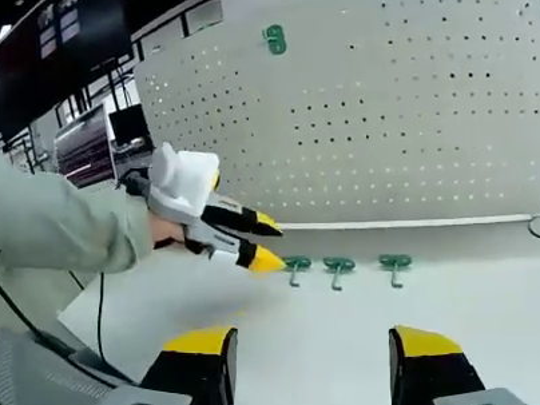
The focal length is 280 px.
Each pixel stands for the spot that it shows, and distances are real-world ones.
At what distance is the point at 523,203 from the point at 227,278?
1.580ft

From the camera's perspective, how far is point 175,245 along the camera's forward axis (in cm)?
56.8

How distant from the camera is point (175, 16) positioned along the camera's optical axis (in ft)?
11.294

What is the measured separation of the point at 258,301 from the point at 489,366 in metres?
0.290

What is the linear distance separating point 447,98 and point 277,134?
255mm

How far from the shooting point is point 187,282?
44.3 centimetres

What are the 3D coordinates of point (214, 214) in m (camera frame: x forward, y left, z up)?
(0.355, 0.071, -0.015)

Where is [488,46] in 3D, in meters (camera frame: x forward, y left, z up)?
(0.237, -0.269, 0.201)

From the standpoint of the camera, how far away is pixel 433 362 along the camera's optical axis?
0.065 meters

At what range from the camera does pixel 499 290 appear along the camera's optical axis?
239 mm

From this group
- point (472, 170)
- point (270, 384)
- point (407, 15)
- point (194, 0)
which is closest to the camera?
point (270, 384)

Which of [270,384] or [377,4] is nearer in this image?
[270,384]

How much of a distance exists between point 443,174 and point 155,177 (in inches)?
14.58

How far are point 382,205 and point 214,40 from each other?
373mm

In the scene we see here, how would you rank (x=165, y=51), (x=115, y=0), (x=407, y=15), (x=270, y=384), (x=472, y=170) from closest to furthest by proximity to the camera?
(x=270, y=384) → (x=407, y=15) → (x=472, y=170) → (x=165, y=51) → (x=115, y=0)

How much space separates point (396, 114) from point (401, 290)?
23.0 cm

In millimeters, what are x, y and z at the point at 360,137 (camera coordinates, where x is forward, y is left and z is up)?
(377, -126, 93)

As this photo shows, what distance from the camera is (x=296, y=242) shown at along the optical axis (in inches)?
18.27

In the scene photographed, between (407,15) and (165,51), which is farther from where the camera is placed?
(165,51)

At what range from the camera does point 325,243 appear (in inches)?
17.24

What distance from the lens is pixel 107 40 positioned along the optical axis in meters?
0.540

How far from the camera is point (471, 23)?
0.765 ft

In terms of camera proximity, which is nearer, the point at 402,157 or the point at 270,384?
the point at 270,384
